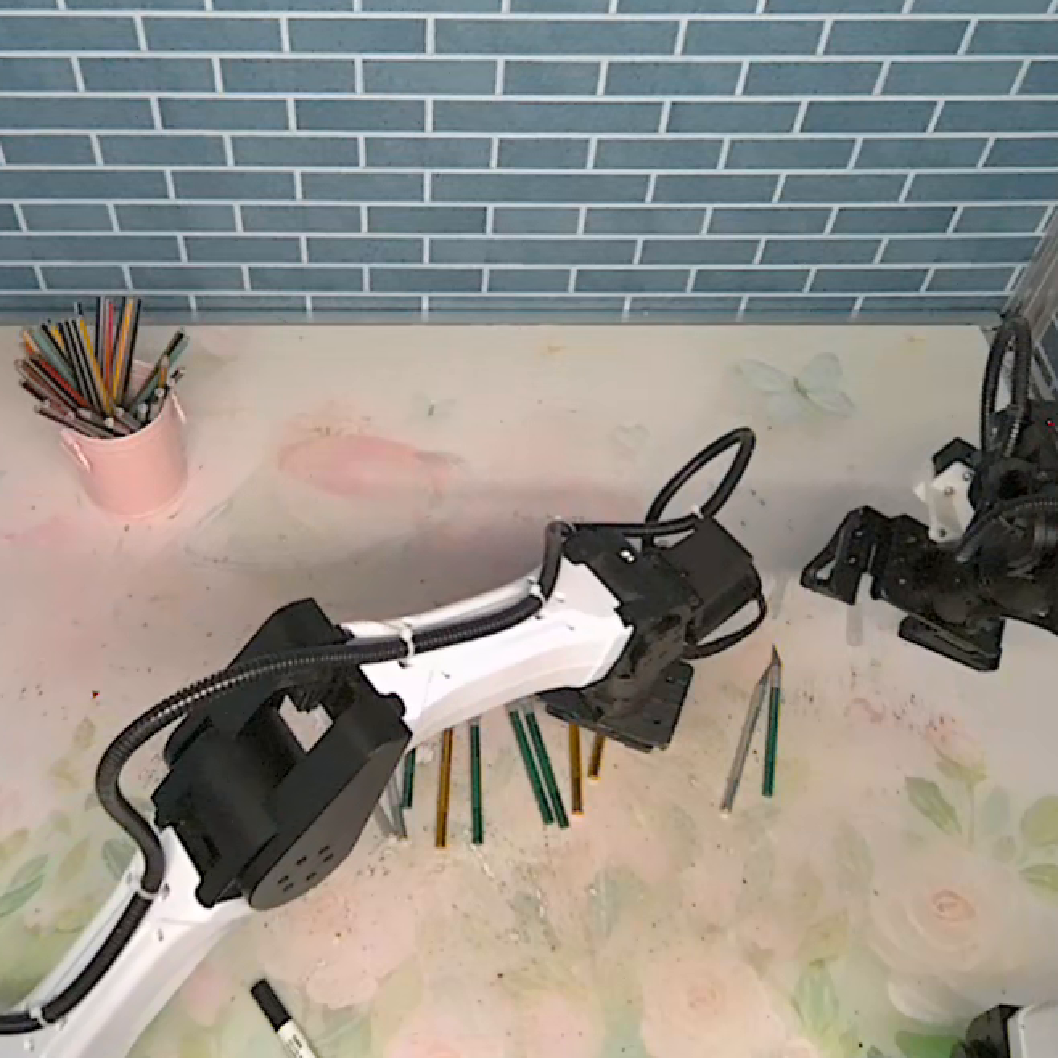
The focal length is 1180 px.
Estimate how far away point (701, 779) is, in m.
0.920
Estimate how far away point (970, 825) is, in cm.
90.2
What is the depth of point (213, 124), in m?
1.084
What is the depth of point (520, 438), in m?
1.139
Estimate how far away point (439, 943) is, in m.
0.844
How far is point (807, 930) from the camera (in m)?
0.852
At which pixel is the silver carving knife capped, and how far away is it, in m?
(734, 780), 0.919 m
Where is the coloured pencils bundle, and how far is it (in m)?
(81, 365), 1.000 m
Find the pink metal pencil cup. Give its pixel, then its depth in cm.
(140, 471), 102.4 cm
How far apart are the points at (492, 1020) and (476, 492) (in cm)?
45.5
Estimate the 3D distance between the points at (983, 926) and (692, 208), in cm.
67.2
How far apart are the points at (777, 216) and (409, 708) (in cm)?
78.1
